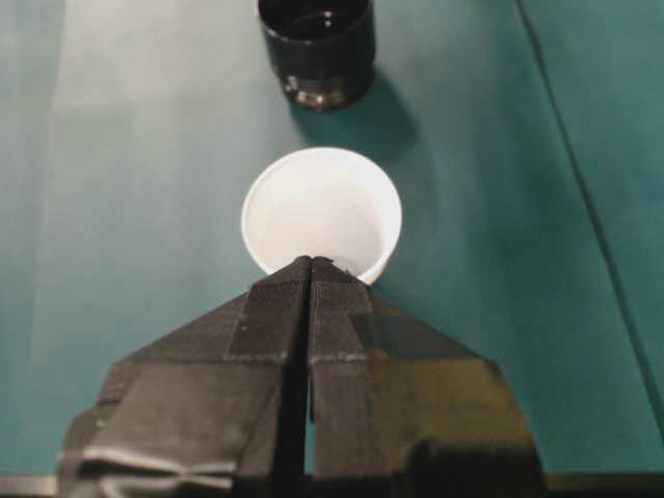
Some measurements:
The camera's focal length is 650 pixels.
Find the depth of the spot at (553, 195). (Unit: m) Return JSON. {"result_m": 0.388}
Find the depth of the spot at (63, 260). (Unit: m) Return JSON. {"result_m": 0.401}
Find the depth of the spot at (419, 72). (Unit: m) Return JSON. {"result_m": 0.440}
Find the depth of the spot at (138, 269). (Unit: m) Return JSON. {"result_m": 0.393}
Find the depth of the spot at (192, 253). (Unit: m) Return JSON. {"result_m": 0.394}
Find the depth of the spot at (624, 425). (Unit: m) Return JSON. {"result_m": 0.327}
